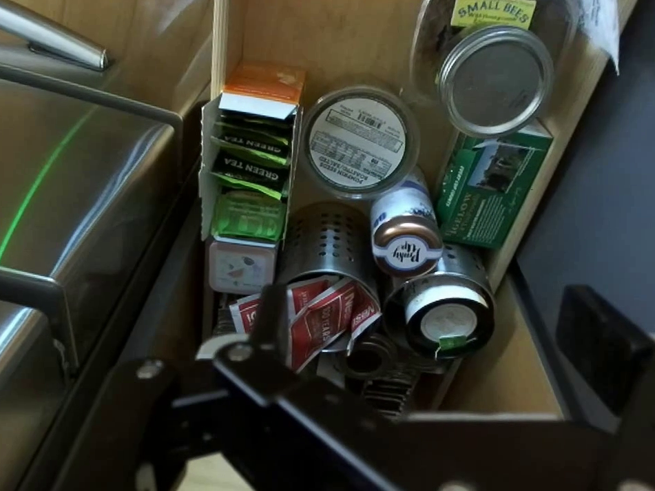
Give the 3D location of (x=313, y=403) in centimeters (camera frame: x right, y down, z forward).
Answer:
(-0.3, 2.8, 9.0)

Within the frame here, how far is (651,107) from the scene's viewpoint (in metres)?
0.389

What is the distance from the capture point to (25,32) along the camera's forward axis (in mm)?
482

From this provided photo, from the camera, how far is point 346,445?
81mm

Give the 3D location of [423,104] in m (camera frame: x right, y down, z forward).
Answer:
(0.090, -0.132, 0.475)

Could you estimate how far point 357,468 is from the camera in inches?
3.00

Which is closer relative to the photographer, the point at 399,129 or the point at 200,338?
the point at 399,129

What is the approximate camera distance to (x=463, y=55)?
1.249 feet

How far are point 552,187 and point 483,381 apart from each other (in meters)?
0.233

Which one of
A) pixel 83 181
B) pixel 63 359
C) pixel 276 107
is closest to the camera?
pixel 63 359

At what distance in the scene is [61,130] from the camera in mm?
398

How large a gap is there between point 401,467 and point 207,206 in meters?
0.418

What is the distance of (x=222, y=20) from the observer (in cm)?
41.5

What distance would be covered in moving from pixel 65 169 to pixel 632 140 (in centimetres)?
43.4

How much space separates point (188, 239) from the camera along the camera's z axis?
514mm

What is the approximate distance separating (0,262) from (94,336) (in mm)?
83

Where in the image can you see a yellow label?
(492, 11)

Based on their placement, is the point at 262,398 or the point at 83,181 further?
the point at 83,181
